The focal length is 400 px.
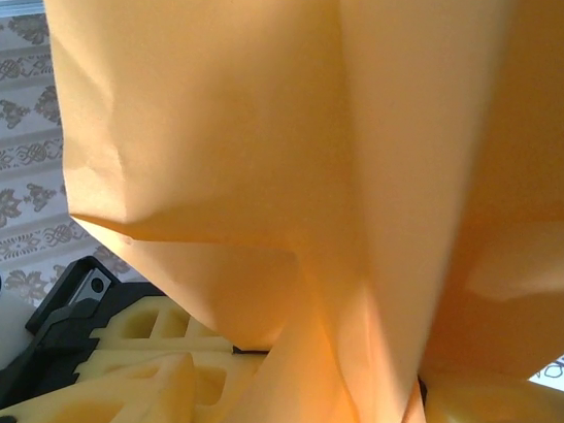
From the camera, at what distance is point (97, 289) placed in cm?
15.9

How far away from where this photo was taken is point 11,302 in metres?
0.128

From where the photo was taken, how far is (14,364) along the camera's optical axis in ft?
0.385

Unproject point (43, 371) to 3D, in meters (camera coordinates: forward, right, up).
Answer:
(0.116, -0.069, -0.046)

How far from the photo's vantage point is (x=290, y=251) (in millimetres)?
79

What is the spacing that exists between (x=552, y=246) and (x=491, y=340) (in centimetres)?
2.4

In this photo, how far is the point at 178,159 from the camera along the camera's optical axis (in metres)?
0.069

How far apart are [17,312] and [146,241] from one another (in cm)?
8.6

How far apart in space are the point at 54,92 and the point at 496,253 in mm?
764

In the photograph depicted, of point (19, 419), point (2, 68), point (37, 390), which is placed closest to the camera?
point (19, 419)

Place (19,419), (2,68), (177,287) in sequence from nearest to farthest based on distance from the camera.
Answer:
(19,419) < (177,287) < (2,68)

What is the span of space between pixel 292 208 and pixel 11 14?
0.783 m

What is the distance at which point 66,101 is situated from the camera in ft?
0.211

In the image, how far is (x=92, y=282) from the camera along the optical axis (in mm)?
157

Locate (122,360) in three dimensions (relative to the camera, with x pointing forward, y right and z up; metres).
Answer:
(0.109, -0.043, -0.041)

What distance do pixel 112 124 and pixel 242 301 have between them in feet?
0.145

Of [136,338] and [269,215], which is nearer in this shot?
[269,215]

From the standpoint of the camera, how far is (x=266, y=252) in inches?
3.13

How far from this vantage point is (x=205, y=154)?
6.9 centimetres

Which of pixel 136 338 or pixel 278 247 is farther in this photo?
pixel 136 338

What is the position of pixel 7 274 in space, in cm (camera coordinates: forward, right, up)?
(64.7, -44.2, -10.2)

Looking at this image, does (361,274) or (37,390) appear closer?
(361,274)
